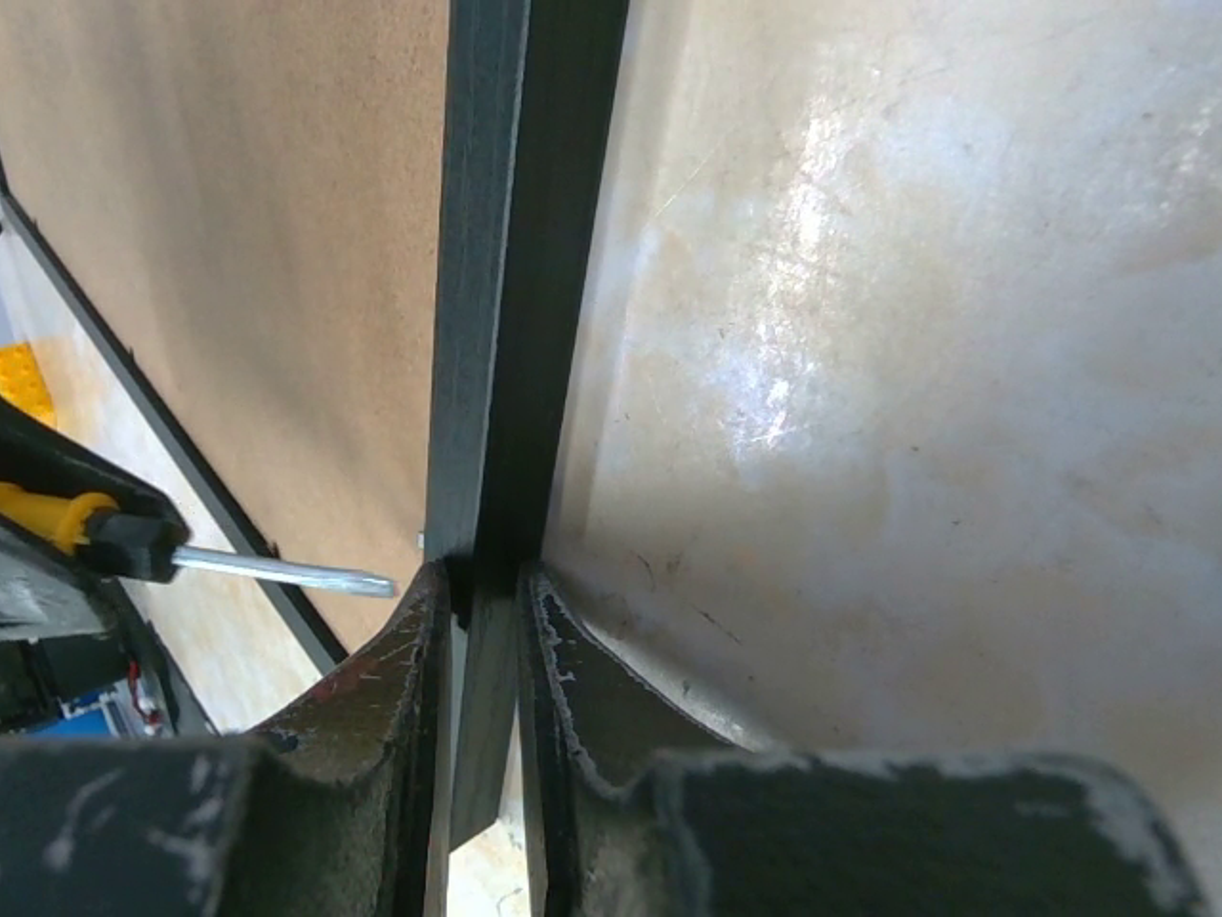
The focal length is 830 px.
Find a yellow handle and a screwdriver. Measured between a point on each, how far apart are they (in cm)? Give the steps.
Yellow handle: at (52, 516), depth ≈ 15.9 cm
Screwdriver: at (125, 545), depth ≈ 16.0 cm
Gap in the image plane ≈ 1.4 cm
Depth gap = 16.0 - 15.9 = 0.1 cm
Straight-line distance = sqrt(gap in the image plane^2 + depth gap^2) = sqrt(1.4^2 + 0.1^2) = 1.4 cm
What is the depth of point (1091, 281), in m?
0.067
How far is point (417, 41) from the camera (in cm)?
12.5
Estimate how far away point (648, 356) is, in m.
0.111
